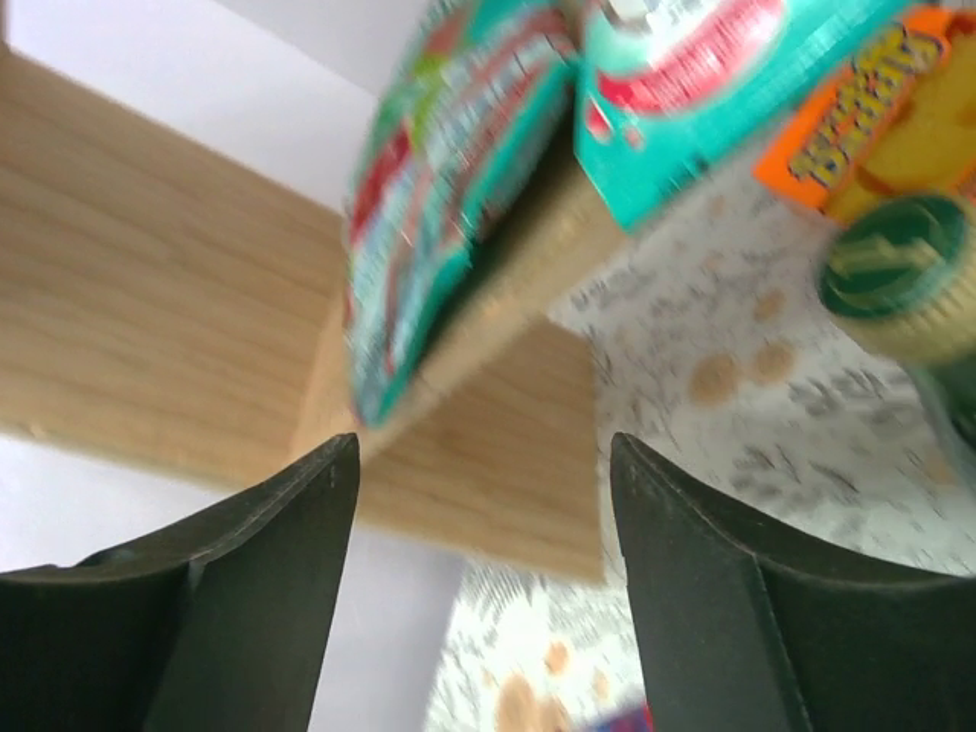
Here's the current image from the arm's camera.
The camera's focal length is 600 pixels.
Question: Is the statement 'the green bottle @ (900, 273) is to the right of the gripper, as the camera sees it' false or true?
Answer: true

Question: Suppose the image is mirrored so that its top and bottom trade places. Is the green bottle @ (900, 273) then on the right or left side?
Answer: right

